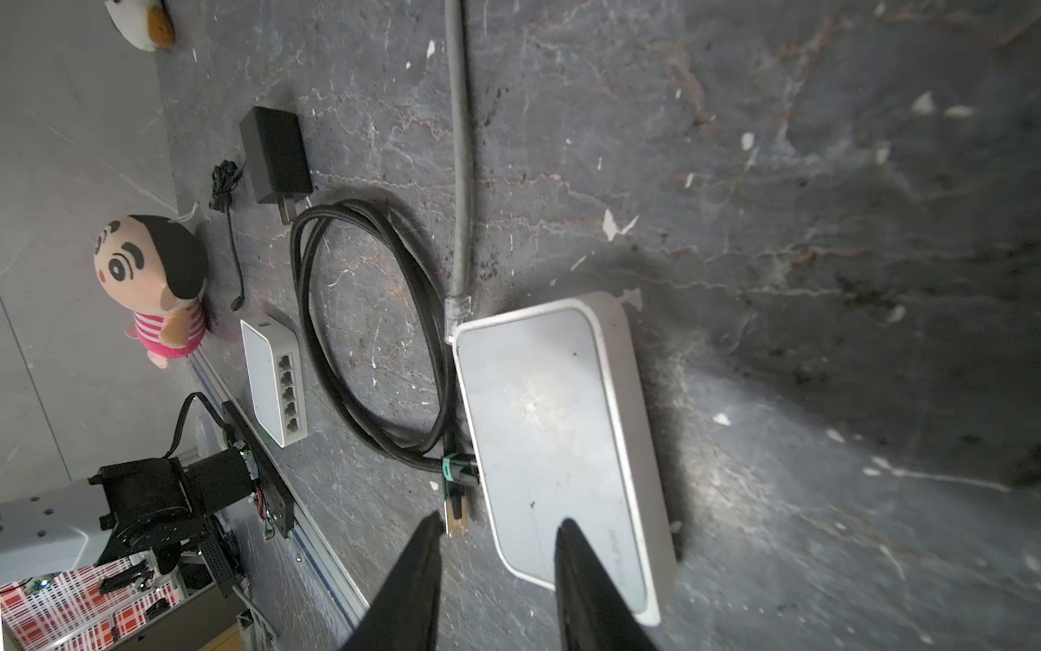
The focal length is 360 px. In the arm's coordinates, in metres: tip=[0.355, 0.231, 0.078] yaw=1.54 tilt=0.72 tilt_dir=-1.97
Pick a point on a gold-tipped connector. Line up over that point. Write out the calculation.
Gold-tipped connector: at (454, 517)
Going straight down, the gripper lands at: (574, 457)
Offset right in the picture ≈ -0.075 m
Offset up in the picture ≈ -0.068 m
Picture right, in the arm's axes = (cos(yaw), sin(yaw)) = (cos(1.54), sin(1.54)) = (0.031, 1.000)
Picture up, in the arm's axes = (-sin(yaw), cos(yaw)) = (-1.000, 0.031)
Move = offset right * picture right + offset up * picture up = -0.075 * (0.031, 1.000) + (-0.068) * (-1.000, 0.031) = (0.066, -0.077) m
Target = tip + move = (0.355, 0.231) + (0.066, -0.077) = (0.421, 0.154) m
Length of the move = sqrt(0.066^2 + (-0.077)^2) = 0.101 m
Lined up before the move (within 0.02 m)? 0.101 >= 0.02, so no
